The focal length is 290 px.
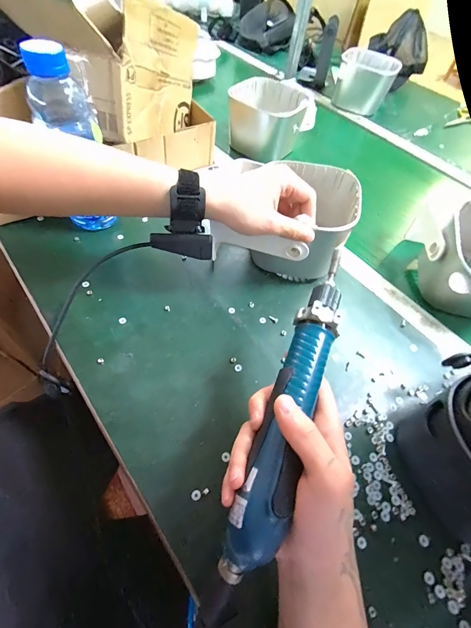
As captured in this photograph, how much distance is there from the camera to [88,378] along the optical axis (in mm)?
327

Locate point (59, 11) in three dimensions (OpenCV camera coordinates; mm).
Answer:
(-203, -347, 338)

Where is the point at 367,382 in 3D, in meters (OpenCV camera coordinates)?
(0.164, 0.085, 0.366)

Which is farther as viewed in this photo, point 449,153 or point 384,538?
point 449,153

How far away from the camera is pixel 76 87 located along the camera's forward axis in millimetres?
324

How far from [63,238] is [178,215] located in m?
0.23

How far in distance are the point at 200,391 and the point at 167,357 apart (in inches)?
2.29

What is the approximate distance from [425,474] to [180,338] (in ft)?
1.00

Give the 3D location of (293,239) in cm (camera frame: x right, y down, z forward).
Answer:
(6.9, -8.8, 35.2)

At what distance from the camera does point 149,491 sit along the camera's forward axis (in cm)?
27.9

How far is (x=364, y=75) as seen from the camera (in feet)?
2.46

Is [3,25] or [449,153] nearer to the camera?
[3,25]

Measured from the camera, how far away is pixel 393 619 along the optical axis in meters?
0.24

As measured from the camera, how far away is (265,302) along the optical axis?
412mm

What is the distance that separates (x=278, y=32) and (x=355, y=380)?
48.34 inches

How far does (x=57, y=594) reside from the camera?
0.35 metres

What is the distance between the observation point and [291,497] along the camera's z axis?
0.629 feet

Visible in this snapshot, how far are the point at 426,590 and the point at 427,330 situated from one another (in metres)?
0.29

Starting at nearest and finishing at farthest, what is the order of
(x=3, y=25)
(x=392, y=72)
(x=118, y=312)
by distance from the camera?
(x=118, y=312) < (x=3, y=25) < (x=392, y=72)

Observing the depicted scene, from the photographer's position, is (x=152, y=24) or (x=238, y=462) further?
(x=152, y=24)

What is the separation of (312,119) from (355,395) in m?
0.69

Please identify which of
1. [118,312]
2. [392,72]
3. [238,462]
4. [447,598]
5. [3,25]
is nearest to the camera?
[238,462]

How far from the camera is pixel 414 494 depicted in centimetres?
29.7
